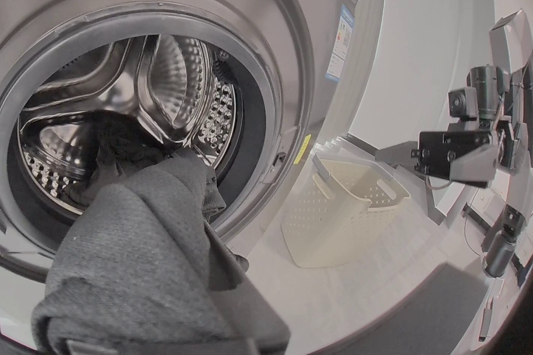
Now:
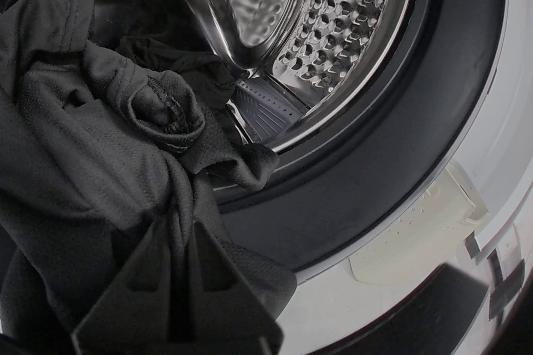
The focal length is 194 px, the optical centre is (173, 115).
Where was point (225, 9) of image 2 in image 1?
[160, 112]
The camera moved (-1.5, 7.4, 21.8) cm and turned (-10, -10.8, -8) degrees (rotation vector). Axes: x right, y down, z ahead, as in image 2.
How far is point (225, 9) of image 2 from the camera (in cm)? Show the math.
Match in image 1: (160, 112)
Lens distortion: too large to triangulate
Depth ≈ 26.1 cm
